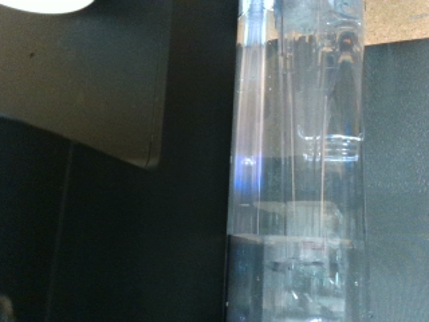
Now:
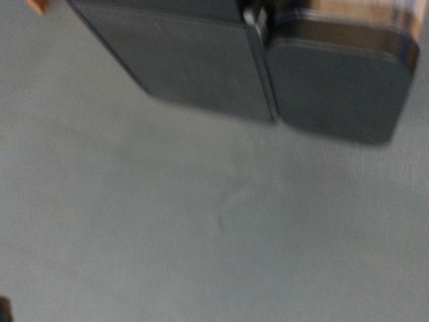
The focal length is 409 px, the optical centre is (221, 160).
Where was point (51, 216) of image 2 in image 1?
out of view
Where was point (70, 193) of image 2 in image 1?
out of view
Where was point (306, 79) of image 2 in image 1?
out of view
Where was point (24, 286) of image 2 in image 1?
out of view
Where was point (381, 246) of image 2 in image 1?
out of view
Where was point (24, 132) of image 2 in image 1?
out of view
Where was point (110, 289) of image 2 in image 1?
out of view
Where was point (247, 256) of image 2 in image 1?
out of view
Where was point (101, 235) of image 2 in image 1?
out of view
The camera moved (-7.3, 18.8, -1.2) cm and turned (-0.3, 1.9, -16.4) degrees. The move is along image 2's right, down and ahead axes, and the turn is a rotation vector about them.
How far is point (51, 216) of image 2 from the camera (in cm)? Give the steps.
Same point in image 1: out of view, so can't triangulate
Depth by eye ≈ 45.8 cm
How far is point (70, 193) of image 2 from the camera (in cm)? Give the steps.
Same point in image 1: out of view, so can't triangulate
Depth by eye ≈ 46.2 cm
